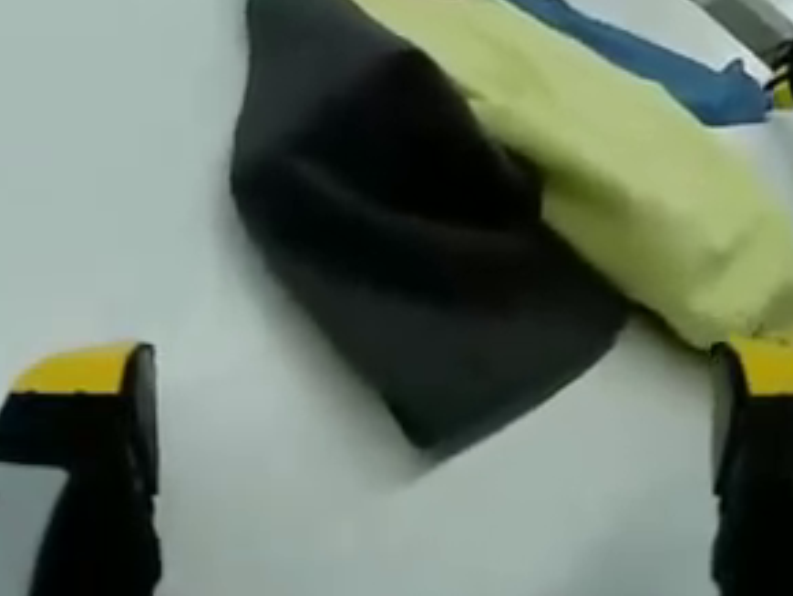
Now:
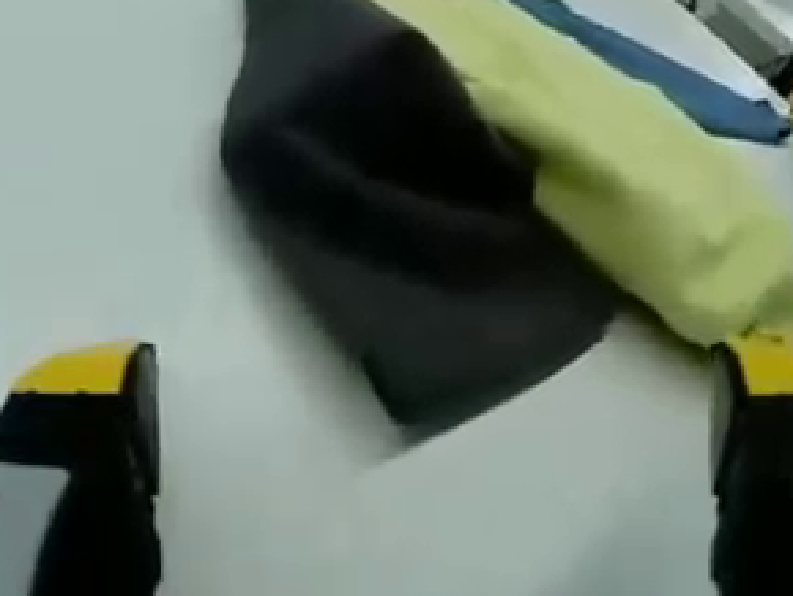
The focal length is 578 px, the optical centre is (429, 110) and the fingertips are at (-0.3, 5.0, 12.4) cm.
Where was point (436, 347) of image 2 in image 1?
[449, 367]
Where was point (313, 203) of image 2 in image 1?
[323, 234]
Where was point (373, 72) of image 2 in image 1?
[376, 95]
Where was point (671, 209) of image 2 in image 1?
[676, 217]
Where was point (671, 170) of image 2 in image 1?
[675, 177]
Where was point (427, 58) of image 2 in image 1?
[430, 77]
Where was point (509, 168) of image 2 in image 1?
[516, 186]
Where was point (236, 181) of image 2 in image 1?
[246, 213]
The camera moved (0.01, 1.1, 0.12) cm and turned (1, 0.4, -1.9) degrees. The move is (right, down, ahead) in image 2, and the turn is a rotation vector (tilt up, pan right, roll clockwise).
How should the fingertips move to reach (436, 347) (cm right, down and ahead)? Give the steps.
Match in image 1: (449, 367)
Lens distortion: too large to triangulate
Estimated depth ≈ 15.2 cm
Right of the camera ≈ 0.2 cm
Down from the camera ≈ 6.6 cm
Offset = (right, down, depth) − fingertips = (0.2, 6.6, 15.2) − (-0.3, 5.0, 12.4) = (0.5, 1.6, 2.8) cm
Between the fingers? no
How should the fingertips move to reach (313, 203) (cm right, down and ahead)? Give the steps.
Match in image 1: (323, 234)
Lens distortion: small
Corrected for the turn = (323, 234) rotated by (-1, -0.4, 1.9) degrees = (314, 241)
Shift in y = 241 − 203 = 38 px
Pixels from centre = 241 − 110 = 131 px
Depth = (focal length × move down − pixels from centre × move ahead) / shift = (578 × 1.1 − 131 × 0.12) / 38 = (635.8 − 15.72) / 38 = 620.08 / 38 = 16.3 cm
Right of the camera ≈ -3.4 cm
Down from the camera ≈ 2.7 cm
Offset = (right, down, depth) − fingertips = (-3.4, 2.7, 16.3) − (-0.3, 5.0, 12.4) = (-3.1, -2.3, 3.9) cm
Between the fingers? no
